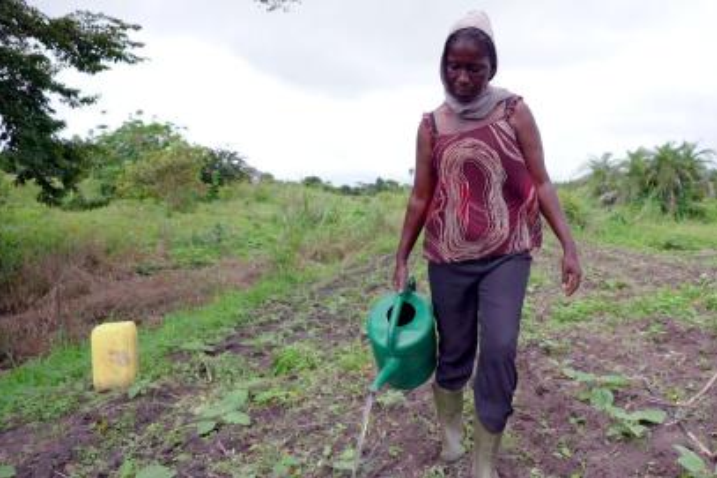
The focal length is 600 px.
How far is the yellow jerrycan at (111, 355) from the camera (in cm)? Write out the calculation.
Edges: (114, 321), (114, 389)
Physical span ≈ 36.0 cm
Apparent span = 389 - 321 = 68 px
Depth = focal length * physical span / apparent span = 600 * 36.0 / 68 = 317.6 cm
